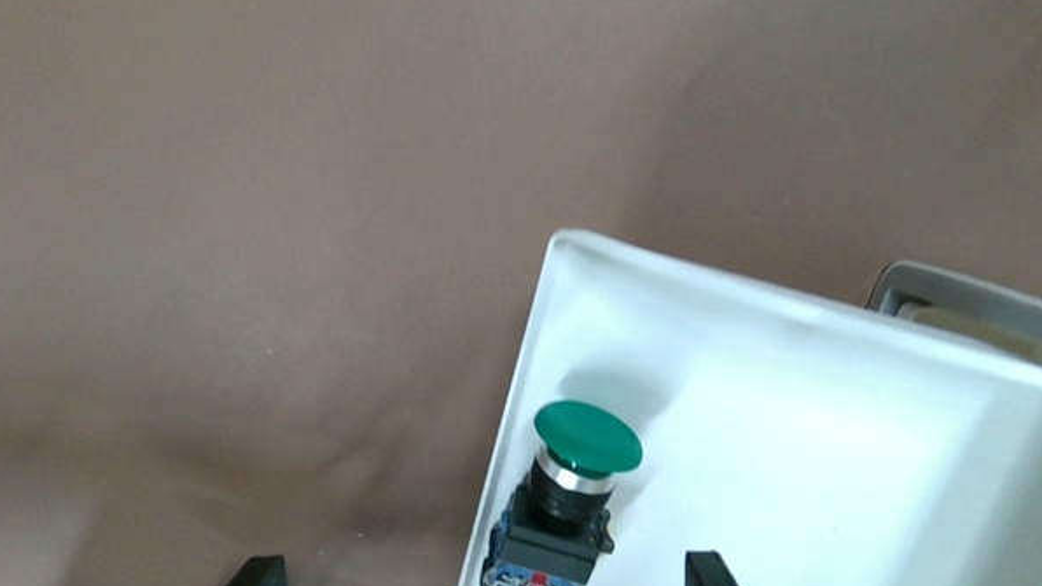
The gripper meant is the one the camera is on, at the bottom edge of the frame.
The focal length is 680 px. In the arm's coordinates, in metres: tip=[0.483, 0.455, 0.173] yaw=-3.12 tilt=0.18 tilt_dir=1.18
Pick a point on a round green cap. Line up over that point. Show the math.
Round green cap: at (583, 434)
Where the gripper would land: (529, 345)
Gap right in the image ≈ 0.024 m
Gap up in the image ≈ -0.001 m
Image right, in the arm's axes = (cos(yaw), sin(yaw)) = (cos(-3.12), sin(-3.12)) = (-1.000, -0.022)
Image up, in the arm's axes = (-sin(yaw), cos(yaw)) = (0.022, -1.000)
Move = gap right × image right + gap up × image up = 0.024 × (-1.000, -0.022) + (-0.001) × (0.022, -1.000) = (-0.024, 0.000) m
New position = tip + move = (0.483, 0.455) + (-0.024, 0.000) = (0.459, 0.455) m
Length of the move = √((-0.024)² + 0.000²) = 0.024 m
Lined up to begin with (within 0.02 m)? 0.024 ≥ 0.02, so no
